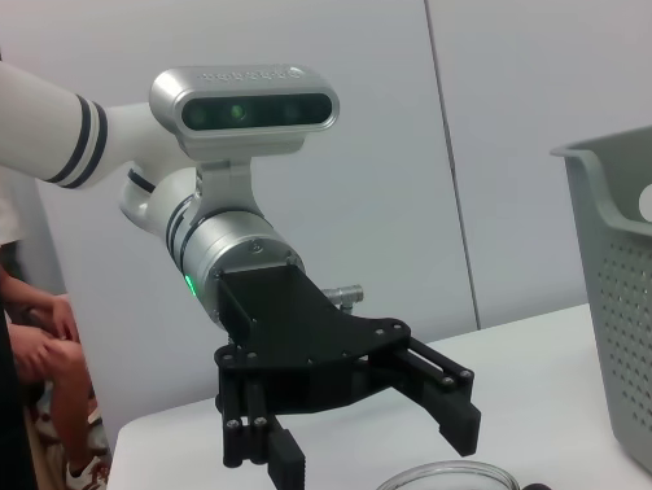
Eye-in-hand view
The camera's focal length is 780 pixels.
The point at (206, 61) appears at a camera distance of 77.9 centimetres.
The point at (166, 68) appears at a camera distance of 77.7 centimetres.
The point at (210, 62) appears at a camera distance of 78.0 centimetres.
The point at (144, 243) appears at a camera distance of 79.8 centimetres.
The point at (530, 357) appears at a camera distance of 70.0 centimetres.
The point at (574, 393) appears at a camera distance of 60.7 centimetres.
